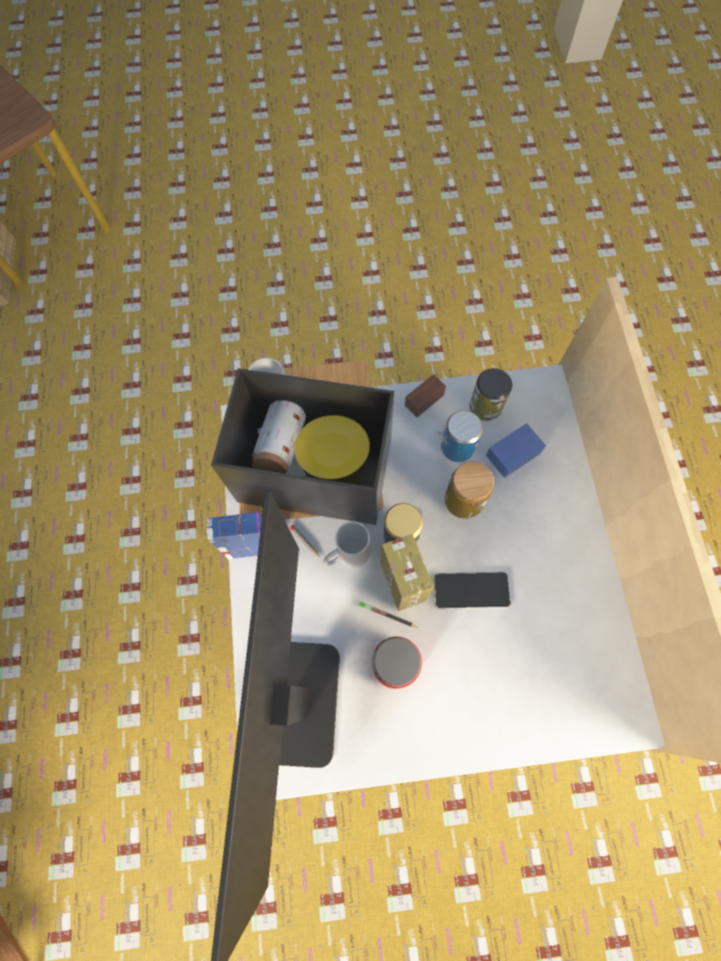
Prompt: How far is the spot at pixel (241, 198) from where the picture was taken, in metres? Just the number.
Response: 2.33

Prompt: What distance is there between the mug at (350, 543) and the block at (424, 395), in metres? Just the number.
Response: 0.36

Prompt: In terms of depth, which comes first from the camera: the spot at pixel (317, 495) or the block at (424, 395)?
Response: spot at pixel (317, 495)

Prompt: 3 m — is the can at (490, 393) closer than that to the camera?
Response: Yes

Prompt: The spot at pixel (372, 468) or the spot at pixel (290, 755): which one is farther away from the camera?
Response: spot at pixel (372, 468)

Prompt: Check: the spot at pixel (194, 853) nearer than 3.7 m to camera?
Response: Yes

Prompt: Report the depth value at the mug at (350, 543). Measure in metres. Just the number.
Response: 1.24

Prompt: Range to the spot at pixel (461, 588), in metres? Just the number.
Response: 1.20

